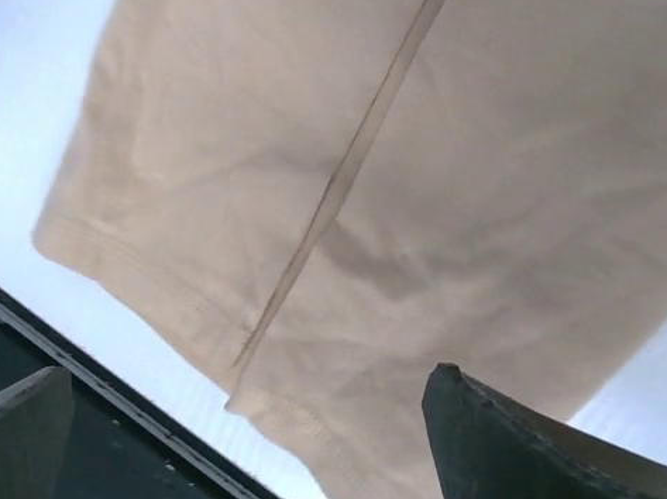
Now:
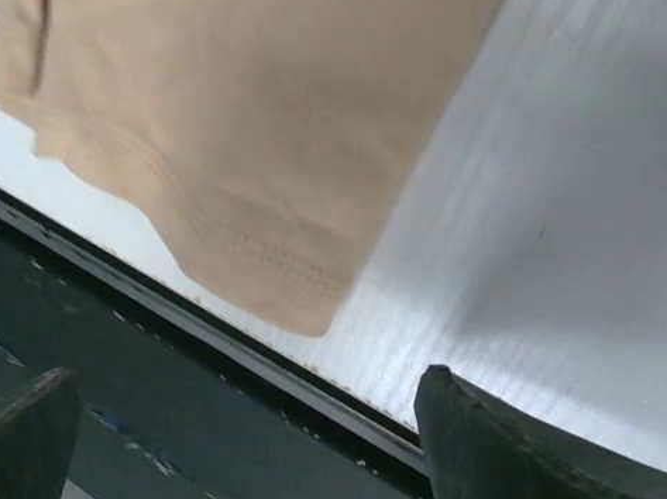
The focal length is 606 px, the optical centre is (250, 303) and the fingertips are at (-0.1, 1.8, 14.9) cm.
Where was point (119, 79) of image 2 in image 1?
[308, 380]
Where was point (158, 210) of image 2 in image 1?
[322, 469]
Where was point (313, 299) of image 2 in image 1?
out of view
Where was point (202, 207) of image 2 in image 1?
[366, 480]
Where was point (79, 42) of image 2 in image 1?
[284, 352]
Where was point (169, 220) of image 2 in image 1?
[333, 479]
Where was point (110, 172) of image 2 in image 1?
[285, 435]
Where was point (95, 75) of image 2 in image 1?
[291, 374]
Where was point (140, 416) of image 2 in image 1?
out of view
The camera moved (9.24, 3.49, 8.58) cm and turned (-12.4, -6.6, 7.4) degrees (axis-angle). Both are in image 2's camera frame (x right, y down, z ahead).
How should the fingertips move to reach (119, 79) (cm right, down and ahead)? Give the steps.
Match in image 1: (308, 380)
Lens distortion: small
Corrected for the turn = (308, 380) rotated by (12.4, 6.6, -7.4) degrees = (380, 236)
Disparity in x = 380 - 119 = 261 px
Pixels from centre = 380 - 250 = 130 px
Depth = (focal length * move right - pixels from centre * move ahead) / disparity = (606 * 9.24 - 130 * 8.58) / 261 = (5599.44 - 1115.4) / 261 = 4484.04 / 261 = 17.2 cm
Right of the camera = (x - centre x) * depth / focal length = (119 - 250) * 17.2 / 606 = -3.7 cm
Down from the camera = (y - centre y) * depth / focal length = (79 - 303) * 17.2 / 606 = -6.4 cm
From the fingertips = (right, down, depth) - fingertips = (-3.7, -6.4, 17.2) - (-0.1, 1.8, 14.9) = (-3.6, -8.2, 2.3) cm
Between the fingers? no
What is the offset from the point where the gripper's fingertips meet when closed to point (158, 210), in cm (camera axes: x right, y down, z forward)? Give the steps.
Match in image 1: (322, 469)
Lens distortion: small
Corrected for the turn = (322, 469) rotated by (12.4, 6.6, -7.4) degrees = (403, 321)
Disparity in x = 403 - 158 = 245 px
Pixels from centre = 403 - 250 = 153 px
Depth = (focal length * move right - pixels from centre * move ahead) / disparity = (606 * 9.24 - 153 * 8.58) / 245 = (5599.44 - 1312.74) / 245 = 4286.7 / 245 = 17.5 cm
Right of the camera = (x - centre x) * depth / focal length = (158 - 250) * 17.5 / 606 = -2.7 cm
Down from the camera = (y - centre y) * depth / focal length = (210 - 303) * 17.5 / 606 = -2.7 cm
From the fingertips = (right, down, depth) - fingertips = (-2.7, -2.7, 17.5) - (-0.1, 1.8, 14.9) = (-2.6, -4.5, 2.6) cm
Between the fingers? no
